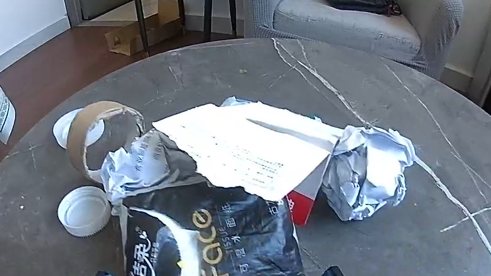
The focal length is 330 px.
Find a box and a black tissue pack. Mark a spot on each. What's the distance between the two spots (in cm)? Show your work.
Box: at (250, 150), depth: about 14.1 cm
Black tissue pack: at (207, 251), depth: about 13.1 cm
Gap across the image: about 4.6 cm
Depth gap = 14.1 - 13.1 = 1.0 cm
Straight-line distance = sqrt(gap across the image^2 + depth gap^2) = sqrt(4.6^2 + 1.0^2) = 4.7 cm
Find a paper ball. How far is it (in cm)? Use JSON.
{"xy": [368, 171], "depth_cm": 14.3}
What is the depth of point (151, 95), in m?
0.27
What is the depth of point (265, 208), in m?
0.14
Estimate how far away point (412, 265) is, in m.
0.15
